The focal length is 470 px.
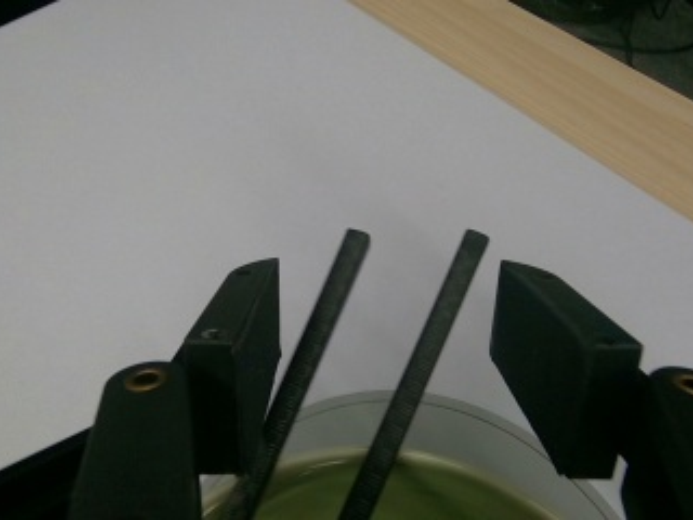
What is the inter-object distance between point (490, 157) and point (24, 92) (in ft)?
0.833

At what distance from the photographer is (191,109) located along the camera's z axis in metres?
0.247

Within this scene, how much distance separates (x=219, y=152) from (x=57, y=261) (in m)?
0.088

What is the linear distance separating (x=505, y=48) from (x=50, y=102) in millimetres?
267

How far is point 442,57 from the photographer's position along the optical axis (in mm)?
290

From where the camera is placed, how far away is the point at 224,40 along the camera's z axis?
0.273m

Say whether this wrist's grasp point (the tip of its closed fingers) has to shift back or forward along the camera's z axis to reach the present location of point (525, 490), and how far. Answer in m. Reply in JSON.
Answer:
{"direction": "back", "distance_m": 0.034}

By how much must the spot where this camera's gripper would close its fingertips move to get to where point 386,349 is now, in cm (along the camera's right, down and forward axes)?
(0.8, 2.8, 6.9)

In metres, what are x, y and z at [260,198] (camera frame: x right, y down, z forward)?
(-0.040, -0.029, 0.218)

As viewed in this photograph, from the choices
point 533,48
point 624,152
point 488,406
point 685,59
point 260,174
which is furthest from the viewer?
point 685,59

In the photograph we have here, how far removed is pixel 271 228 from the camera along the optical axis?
0.210m

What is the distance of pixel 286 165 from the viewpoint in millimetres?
227

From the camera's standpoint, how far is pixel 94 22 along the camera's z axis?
0.939 feet

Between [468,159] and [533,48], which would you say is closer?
[468,159]

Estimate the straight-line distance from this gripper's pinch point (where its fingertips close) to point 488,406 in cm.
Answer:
8.7

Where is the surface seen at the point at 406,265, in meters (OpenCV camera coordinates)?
(0.025, 0.002, 0.199)

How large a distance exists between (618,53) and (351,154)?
1427 mm

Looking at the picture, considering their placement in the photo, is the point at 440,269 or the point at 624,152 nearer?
the point at 440,269

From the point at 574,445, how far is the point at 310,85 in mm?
224

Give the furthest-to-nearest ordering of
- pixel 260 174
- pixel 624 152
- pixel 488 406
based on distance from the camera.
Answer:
pixel 624 152 > pixel 260 174 > pixel 488 406

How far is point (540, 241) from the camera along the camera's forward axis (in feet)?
0.664

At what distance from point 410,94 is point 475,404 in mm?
159

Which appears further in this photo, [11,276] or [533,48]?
[533,48]

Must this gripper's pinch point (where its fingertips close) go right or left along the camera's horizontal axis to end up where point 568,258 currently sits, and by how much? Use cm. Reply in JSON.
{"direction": "right", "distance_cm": 8.6}

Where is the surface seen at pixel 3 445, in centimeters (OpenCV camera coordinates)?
(-12.5, 6.7, 16.8)

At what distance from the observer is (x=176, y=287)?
0.197m

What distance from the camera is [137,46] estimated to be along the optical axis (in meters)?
0.274
